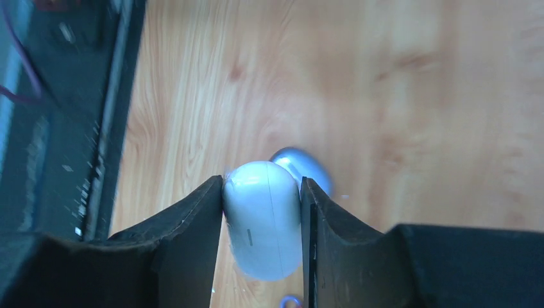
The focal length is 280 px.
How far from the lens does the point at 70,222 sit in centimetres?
30.4

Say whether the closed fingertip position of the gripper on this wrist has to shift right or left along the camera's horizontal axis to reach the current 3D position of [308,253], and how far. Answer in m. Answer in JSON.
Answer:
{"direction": "right", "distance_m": 0.021}

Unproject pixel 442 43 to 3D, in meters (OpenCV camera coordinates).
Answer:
(0.159, -0.099, 0.249)

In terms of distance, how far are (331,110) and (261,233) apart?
166mm

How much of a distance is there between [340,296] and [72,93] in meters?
0.364

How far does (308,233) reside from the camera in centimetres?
10.3

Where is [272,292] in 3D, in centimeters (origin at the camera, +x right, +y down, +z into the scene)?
(0.3, 13.3, 25.9)

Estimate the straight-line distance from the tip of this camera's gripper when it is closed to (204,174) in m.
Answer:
0.144

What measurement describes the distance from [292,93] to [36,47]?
1.031 ft

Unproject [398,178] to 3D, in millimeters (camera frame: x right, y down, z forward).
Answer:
(116, 23, 247)

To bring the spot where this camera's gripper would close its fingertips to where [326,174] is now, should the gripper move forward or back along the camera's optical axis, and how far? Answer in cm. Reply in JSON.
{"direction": "forward", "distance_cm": 9.2}

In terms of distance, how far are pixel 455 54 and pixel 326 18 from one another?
0.402ft

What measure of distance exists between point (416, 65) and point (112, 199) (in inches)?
13.32

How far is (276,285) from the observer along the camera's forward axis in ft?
0.849

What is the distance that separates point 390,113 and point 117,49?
0.303 meters

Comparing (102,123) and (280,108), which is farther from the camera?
(102,123)

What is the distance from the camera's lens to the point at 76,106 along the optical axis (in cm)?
31.3

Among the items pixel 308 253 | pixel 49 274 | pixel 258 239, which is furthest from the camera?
pixel 258 239

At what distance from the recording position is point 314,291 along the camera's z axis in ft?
0.298

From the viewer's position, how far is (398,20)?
0.258 meters

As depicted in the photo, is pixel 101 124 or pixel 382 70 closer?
pixel 382 70

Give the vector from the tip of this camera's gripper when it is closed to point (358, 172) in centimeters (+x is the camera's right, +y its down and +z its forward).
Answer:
(8.8, 0.0, 10.4)

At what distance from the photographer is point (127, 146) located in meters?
0.298

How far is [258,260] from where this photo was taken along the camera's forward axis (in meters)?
0.136

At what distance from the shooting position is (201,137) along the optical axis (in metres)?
0.284

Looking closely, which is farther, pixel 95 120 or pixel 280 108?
pixel 95 120

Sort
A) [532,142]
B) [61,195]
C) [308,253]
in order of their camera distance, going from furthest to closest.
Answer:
1. [61,195]
2. [532,142]
3. [308,253]
